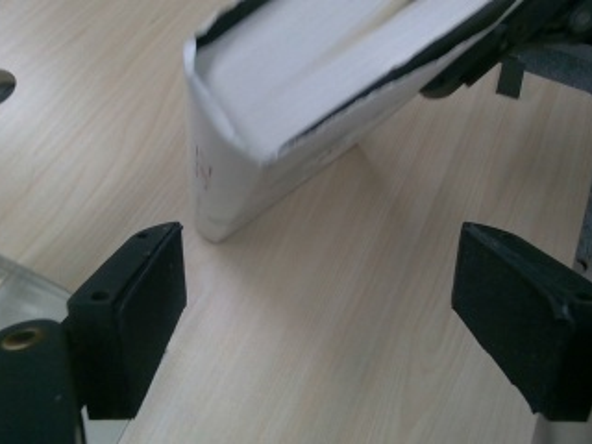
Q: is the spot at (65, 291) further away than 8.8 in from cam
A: yes
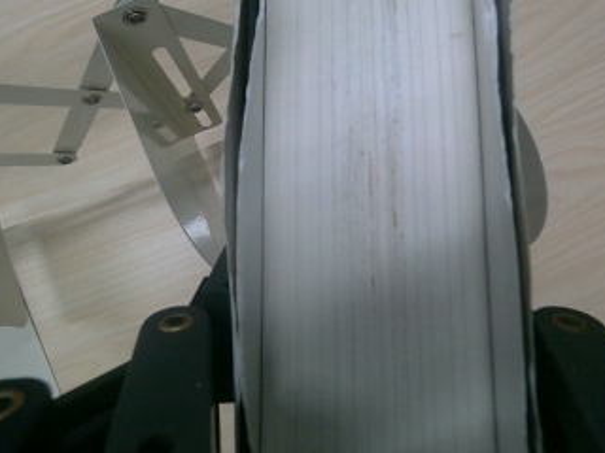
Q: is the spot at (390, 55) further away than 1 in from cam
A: yes
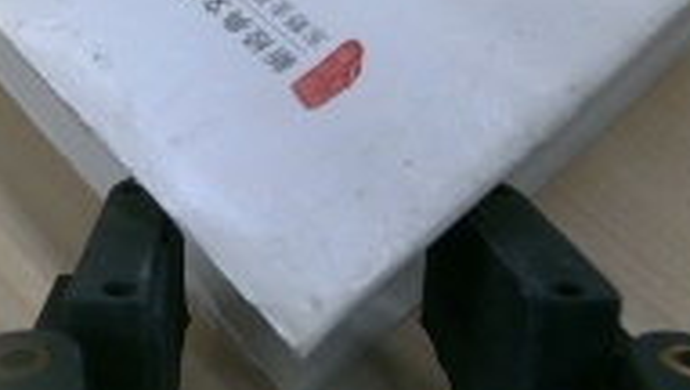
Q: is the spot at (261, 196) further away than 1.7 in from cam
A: yes
